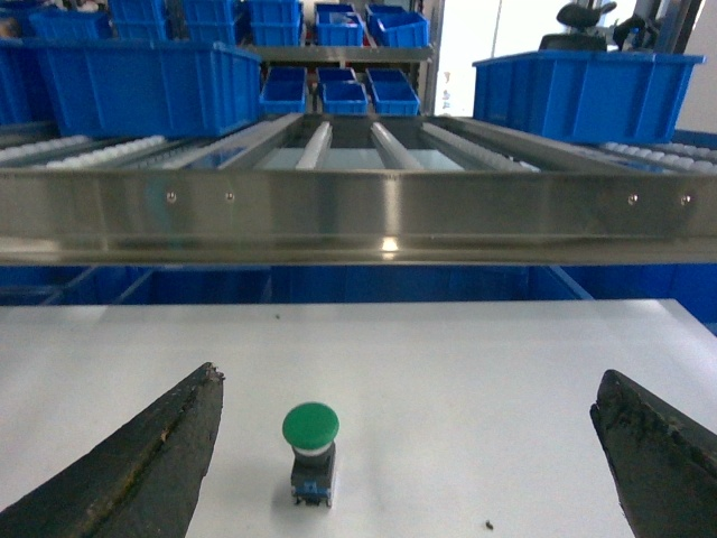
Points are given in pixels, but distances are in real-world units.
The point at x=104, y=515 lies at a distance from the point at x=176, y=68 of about 36.7 inches.
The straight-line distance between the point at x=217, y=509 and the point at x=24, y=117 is 36.4 inches.
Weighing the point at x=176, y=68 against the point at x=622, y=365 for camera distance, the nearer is the point at x=622, y=365.
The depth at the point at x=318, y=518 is 12.5 inches.
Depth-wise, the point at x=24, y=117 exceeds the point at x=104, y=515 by 31.8 inches.
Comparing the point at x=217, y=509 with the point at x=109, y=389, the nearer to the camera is the point at x=217, y=509.
